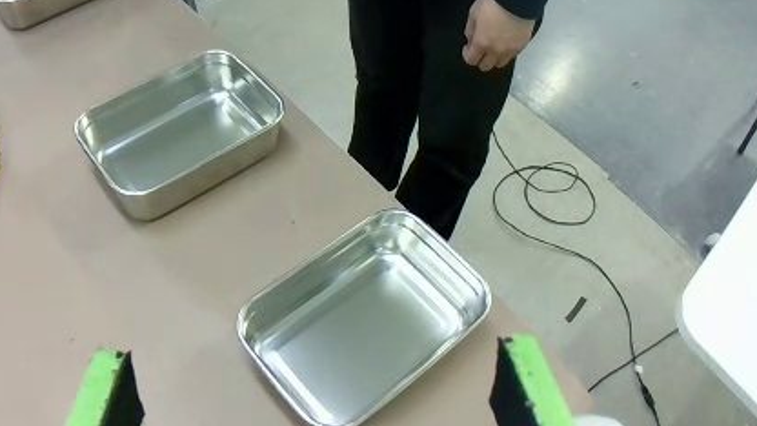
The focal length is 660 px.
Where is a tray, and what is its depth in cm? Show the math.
Location: (197, 124)
Endpoints: (102, 176), (268, 85)
Apparent size = √((268 − 102)² + (176 − 85)²) = 189 px
Physical size ≈ 18.9 cm
Distance = focal length × physical size ÷ apparent size = 660 × 18.9 ÷ 189 = 66.0 cm
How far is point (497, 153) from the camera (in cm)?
181.6
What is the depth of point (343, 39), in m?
2.151
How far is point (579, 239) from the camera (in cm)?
162.5
